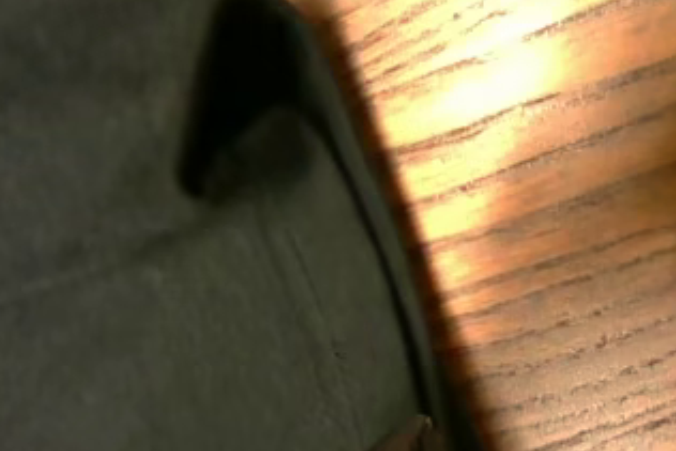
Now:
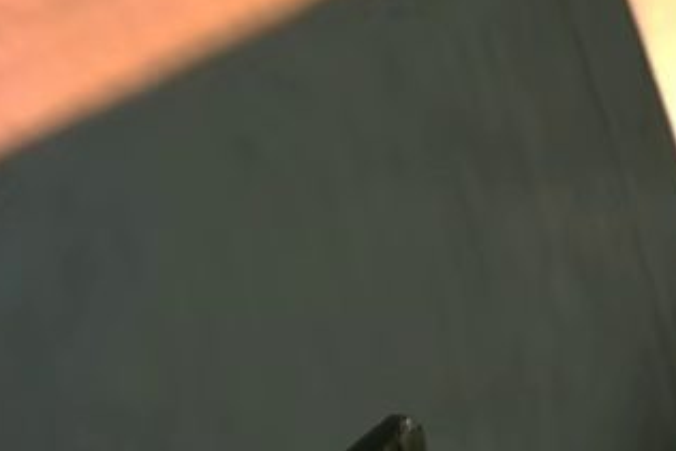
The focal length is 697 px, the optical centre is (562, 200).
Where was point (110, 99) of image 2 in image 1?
out of view
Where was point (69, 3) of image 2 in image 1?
out of view
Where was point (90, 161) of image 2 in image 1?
out of view
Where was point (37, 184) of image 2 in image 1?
out of view
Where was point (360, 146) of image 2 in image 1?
out of view
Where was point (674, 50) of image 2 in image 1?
out of view
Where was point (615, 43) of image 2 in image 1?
out of view
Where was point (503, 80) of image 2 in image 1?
out of view
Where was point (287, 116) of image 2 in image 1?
out of view
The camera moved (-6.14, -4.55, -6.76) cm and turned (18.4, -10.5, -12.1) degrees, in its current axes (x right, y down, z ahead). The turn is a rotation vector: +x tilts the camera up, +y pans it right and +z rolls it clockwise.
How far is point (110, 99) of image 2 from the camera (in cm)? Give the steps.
In image 1: out of view, so can't triangulate
Estimated depth ≈ 27.7 cm
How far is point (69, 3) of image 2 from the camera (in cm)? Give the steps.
In image 1: out of view, so can't triangulate
Estimated depth ≈ 29.0 cm
